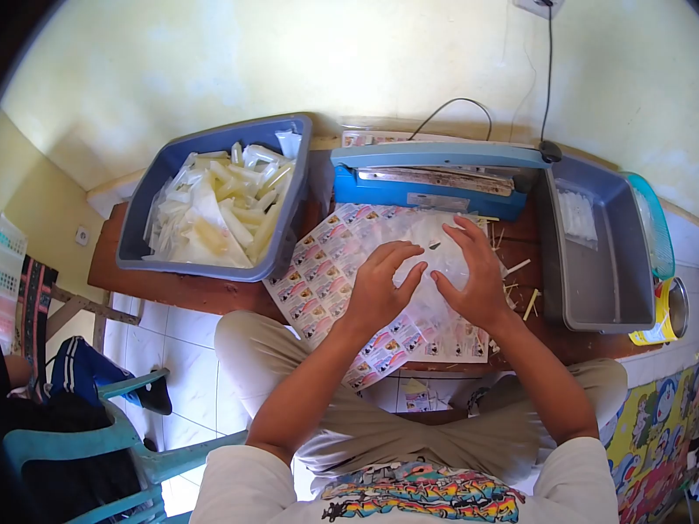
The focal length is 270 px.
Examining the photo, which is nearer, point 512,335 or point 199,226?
point 512,335

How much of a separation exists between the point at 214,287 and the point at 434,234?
495 millimetres

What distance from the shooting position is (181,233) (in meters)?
0.50

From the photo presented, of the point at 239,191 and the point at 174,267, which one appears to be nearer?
the point at 174,267

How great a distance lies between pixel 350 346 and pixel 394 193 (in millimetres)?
307

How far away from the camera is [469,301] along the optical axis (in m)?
0.34

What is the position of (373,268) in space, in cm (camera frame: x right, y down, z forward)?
(3.2, 0.8, 35.5)

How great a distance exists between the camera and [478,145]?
1.273 feet

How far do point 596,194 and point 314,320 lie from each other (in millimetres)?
777

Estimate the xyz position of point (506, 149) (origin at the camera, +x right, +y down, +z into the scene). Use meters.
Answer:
(0.262, -0.196, 0.370)

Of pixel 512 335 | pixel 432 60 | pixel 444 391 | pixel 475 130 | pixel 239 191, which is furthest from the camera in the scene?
pixel 444 391

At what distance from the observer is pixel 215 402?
0.76 meters

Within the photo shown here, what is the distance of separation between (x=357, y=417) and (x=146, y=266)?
0.51 m

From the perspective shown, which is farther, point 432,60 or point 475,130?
point 475,130

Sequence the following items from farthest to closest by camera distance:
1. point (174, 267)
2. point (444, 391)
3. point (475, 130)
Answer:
1. point (444, 391)
2. point (475, 130)
3. point (174, 267)

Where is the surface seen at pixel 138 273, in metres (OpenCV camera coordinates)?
(-0.645, 0.026, 0.625)

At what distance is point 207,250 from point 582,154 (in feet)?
2.91

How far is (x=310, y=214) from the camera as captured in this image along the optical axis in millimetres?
586

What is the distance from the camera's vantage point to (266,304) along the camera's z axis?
1.727 ft

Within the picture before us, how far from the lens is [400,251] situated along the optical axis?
366mm

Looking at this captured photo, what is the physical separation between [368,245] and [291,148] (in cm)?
28.3

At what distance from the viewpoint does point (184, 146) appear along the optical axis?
0.57m

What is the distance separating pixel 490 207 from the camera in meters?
0.48
